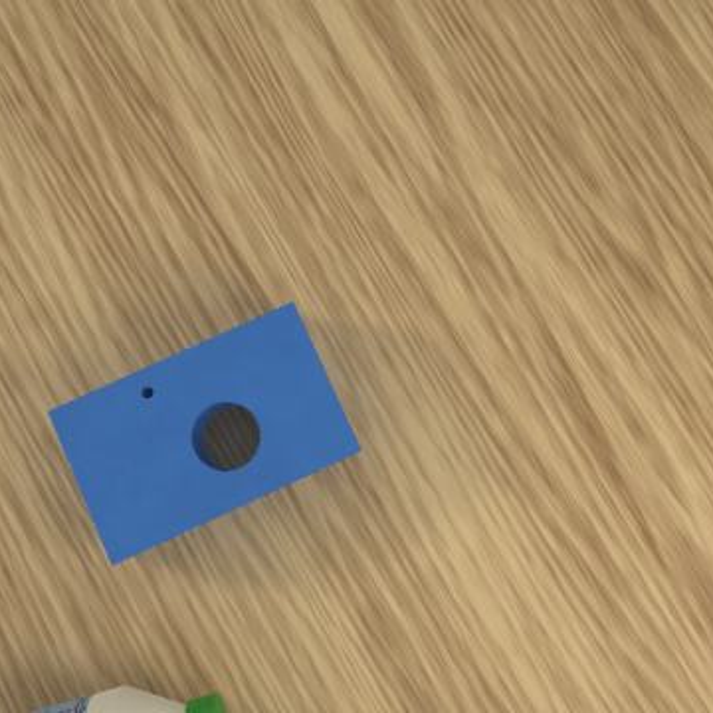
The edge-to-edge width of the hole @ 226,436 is 3.1 centimetres.
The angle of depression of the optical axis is 83 deg.
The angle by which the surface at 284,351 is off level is 0 deg.
